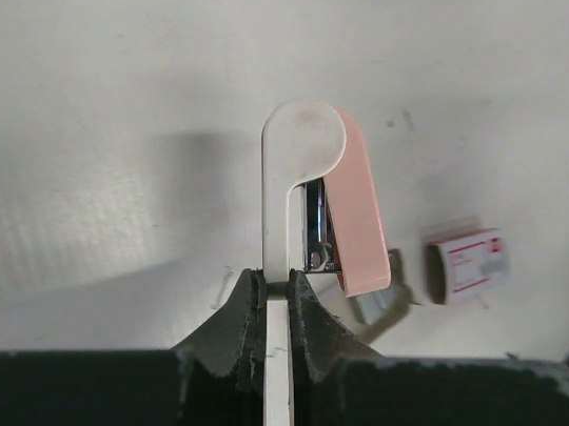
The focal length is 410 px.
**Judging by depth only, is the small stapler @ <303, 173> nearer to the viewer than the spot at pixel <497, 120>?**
yes

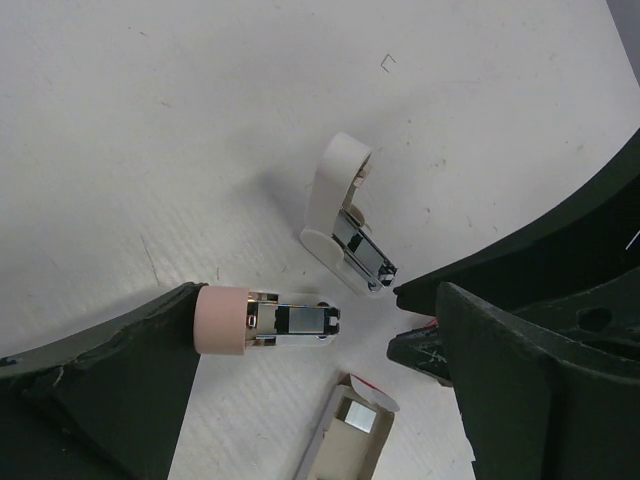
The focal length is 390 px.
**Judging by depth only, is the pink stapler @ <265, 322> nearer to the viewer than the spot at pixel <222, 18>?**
yes

